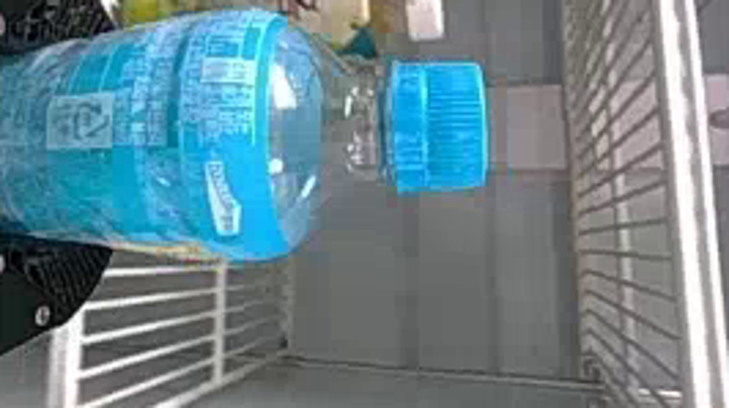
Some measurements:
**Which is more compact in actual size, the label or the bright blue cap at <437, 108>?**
The label.

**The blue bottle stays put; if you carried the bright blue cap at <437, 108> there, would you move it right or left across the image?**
Left.

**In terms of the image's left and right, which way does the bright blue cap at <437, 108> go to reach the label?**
Left.

